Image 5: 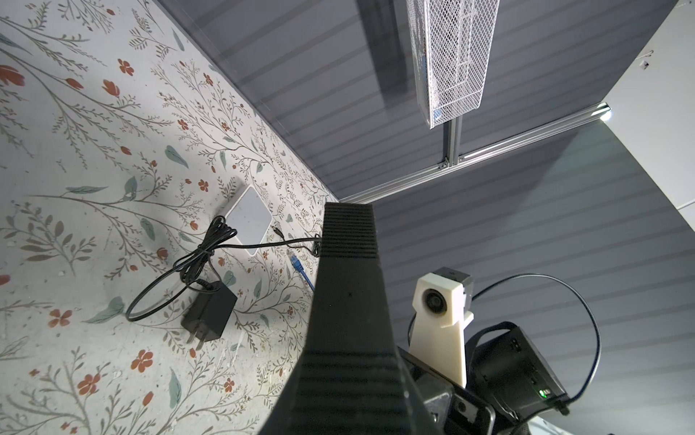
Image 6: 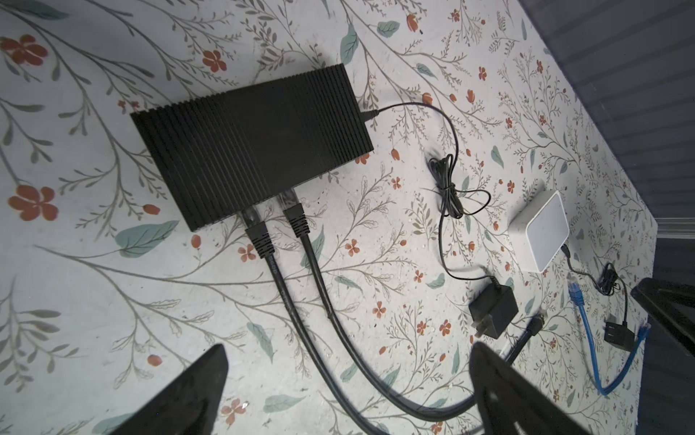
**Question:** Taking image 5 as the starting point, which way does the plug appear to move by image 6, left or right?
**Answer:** right

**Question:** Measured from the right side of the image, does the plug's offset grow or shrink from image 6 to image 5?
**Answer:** grow

